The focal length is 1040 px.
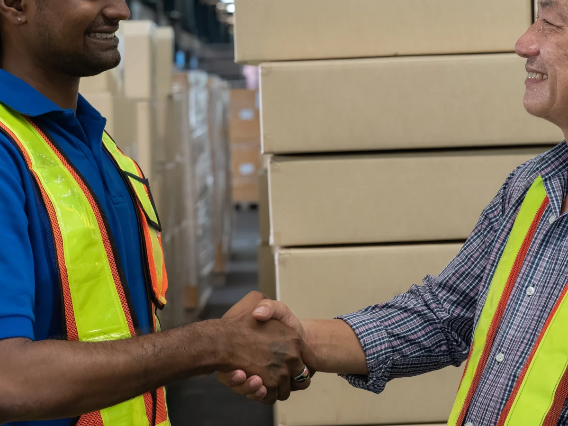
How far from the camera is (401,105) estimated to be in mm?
2643

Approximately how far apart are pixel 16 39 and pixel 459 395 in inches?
36.1

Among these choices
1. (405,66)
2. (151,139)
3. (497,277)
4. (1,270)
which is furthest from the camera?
(151,139)

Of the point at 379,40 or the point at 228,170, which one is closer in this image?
the point at 379,40

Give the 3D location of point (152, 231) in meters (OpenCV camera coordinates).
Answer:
(-0.23, 0.03, 1.78)

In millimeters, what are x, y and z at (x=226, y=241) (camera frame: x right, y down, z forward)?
(-712, 355, 12897)

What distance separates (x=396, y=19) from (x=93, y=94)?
7.04ft

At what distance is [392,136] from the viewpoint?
2.65 metres

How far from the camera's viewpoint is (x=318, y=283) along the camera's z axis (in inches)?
105

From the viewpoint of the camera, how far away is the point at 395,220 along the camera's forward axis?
8.77 ft

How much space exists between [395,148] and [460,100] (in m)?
0.20

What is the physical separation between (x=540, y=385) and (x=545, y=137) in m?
1.35

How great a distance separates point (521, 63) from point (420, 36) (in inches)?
10.5

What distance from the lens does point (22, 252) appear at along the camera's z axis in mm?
1425

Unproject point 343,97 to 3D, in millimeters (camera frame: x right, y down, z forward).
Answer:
(150, -291, 2639)

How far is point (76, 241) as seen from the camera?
152cm

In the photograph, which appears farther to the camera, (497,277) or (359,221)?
(359,221)

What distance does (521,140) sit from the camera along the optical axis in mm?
2657

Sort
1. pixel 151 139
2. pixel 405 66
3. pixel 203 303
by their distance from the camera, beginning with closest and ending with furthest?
pixel 405 66, pixel 151 139, pixel 203 303

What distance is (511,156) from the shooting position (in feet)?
8.79

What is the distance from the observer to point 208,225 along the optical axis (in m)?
10.3

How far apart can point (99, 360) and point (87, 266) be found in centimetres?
17

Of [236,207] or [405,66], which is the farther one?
[236,207]
